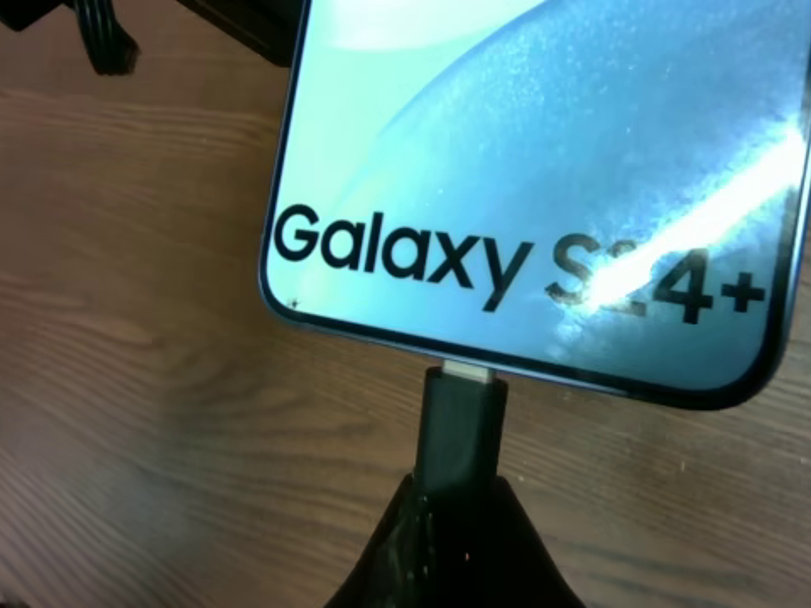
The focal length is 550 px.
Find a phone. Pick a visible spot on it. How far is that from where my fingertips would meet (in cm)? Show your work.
Where the fingertips would meet: pixel (470, 503), depth ≈ 9.5 cm
Phone: pixel (546, 169), depth ≈ 7.5 cm
Forward = object depth - fingertip depth = 7.5 - 9.5 = -2.0 cm
Right of the fingertips ≈ 1.0 cm
Down from the fingertips ≈ -5.3 cm
Total distance = sqrt(forward^2 + right^2 + down^2) = sqrt((-2.0)^2 + 1.0^2 + (-5.3)^2) = 5.8 cm
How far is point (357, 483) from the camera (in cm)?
27.7
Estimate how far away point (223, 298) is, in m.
0.35
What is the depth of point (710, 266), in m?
0.07
